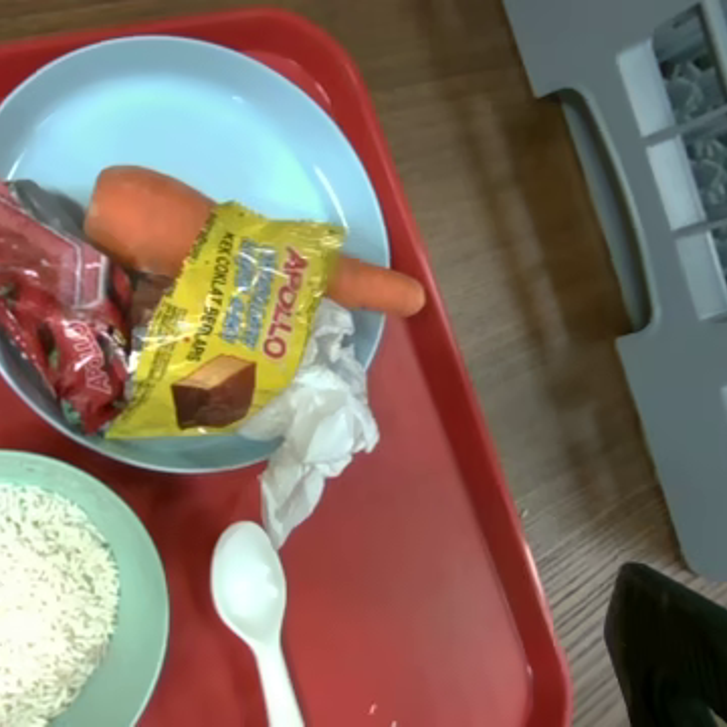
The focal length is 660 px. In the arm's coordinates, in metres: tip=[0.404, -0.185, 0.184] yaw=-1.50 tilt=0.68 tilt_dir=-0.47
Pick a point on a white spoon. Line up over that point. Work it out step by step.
White spoon: at (247, 578)
Where the gripper would land: (131, 506)
Gap right in the image ~ 0.056 m
Gap up in the image ~ -0.036 m
Image right, in the arm's axes = (cos(yaw), sin(yaw)) = (cos(-1.50), sin(-1.50)) = (0.071, -0.997)
Image up, in the arm's axes = (-sin(yaw), cos(yaw)) = (0.997, 0.071)
Move = gap right * image right + gap up * image up = 0.056 * (0.071, -0.997) + (-0.036) * (0.997, 0.071) = (-0.032, -0.058) m
Goal = tip + move = (0.404, -0.185) + (-0.032, -0.058) = (0.372, -0.243) m
Length of the move = sqrt((-0.032)**2 + (-0.058)**2) = 0.066 m
Already lined up (within 0.02 m)? 0.066 >= 0.02, so no
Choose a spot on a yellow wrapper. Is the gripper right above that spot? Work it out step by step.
Yellow wrapper: at (229, 326)
Where the gripper would land: (131, 506)
Gap right in the image ~ 0.024 m
Gap up in the image ~ 0.059 m
Image right, in the arm's axes = (cos(yaw), sin(yaw)) = (cos(-1.50), sin(-1.50)) = (0.071, -0.997)
Image up, in the arm's axes = (-sin(yaw), cos(yaw)) = (0.997, 0.071)
Move = gap right * image right + gap up * image up = 0.024 * (0.071, -0.997) + 0.059 * (0.997, 0.071) = (0.061, -0.020) m
Goal = tip + move = (0.404, -0.185) + (0.061, -0.020) = (0.465, -0.205) m
Length of the move = sqrt(0.061**2 + (-0.020)**2) = 0.064 m
Lined up (within 0.02 m)? 0.064 >= 0.02, so no
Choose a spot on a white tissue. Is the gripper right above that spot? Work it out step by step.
White tissue: at (316, 414)
Where the gripper would land: (131, 506)
Gap right in the image ~ 0.067 m
Gap up in the image ~ 0.032 m
Image right, in the arm's axes = (cos(yaw), sin(yaw)) = (cos(-1.50), sin(-1.50)) = (0.071, -0.997)
Image up, in the arm's axes = (-sin(yaw), cos(yaw)) = (0.997, 0.071)
Move = gap right * image right + gap up * image up = 0.067 * (0.071, -0.997) + 0.032 * (0.997, 0.071) = (0.037, -0.065) m
Goal = tip + move = (0.404, -0.185) + (0.037, -0.065) = (0.441, -0.250) m
Length of the move = sqrt(0.037**2 + (-0.065)**2) = 0.075 m
Lined up (within 0.02 m)? 0.075 >= 0.02, so no
